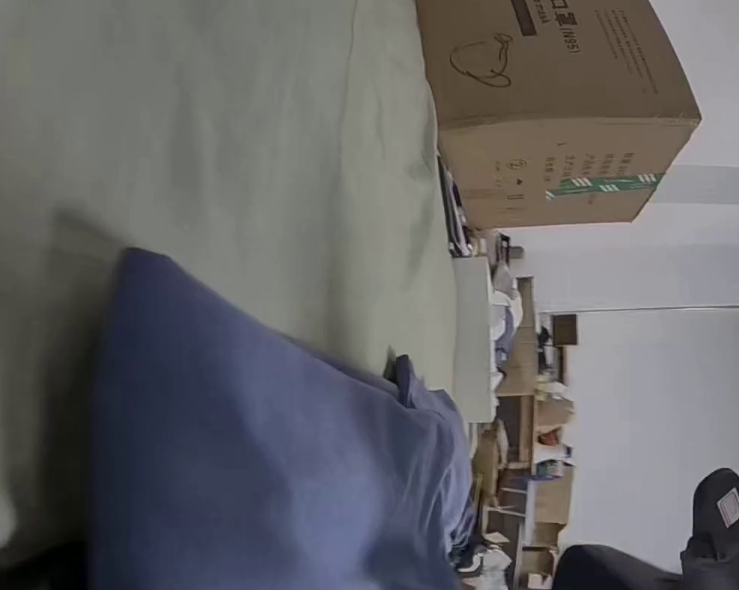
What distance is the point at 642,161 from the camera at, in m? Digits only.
0.738
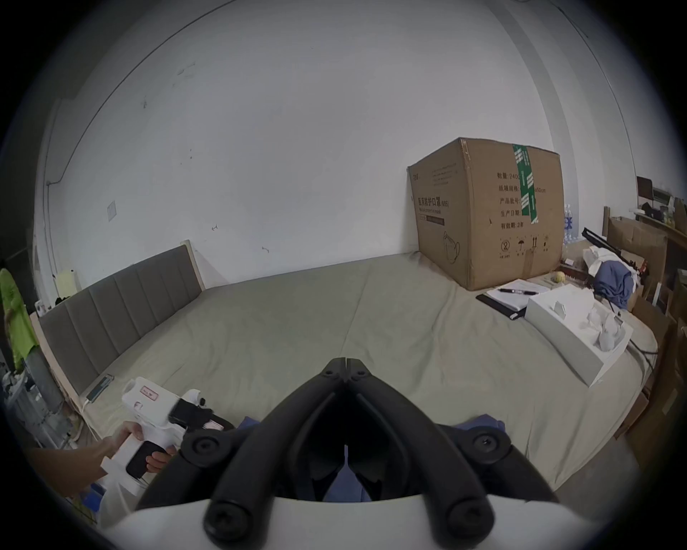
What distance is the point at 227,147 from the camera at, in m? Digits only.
0.985
